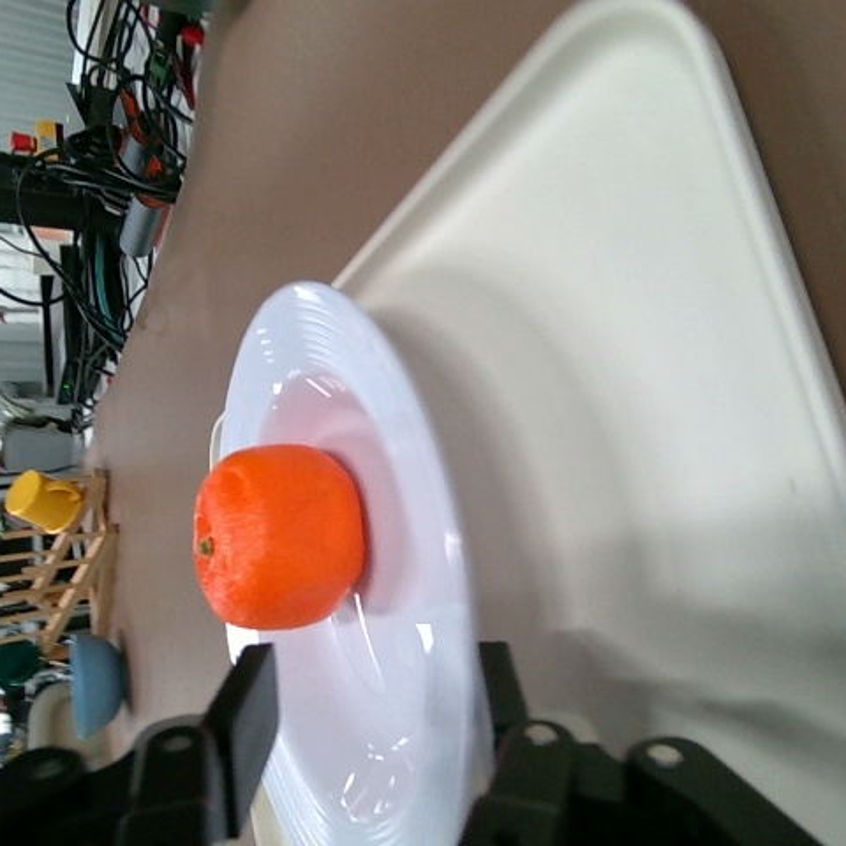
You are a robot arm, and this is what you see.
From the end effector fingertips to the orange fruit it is 96 millimeters.
